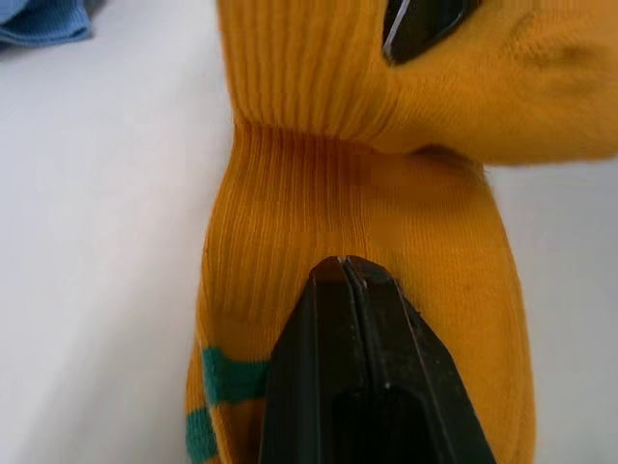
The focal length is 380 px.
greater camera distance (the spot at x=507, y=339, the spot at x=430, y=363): The spot at x=507, y=339.
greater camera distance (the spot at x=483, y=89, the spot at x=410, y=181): The spot at x=410, y=181.
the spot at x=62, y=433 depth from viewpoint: 8.9 centimetres.
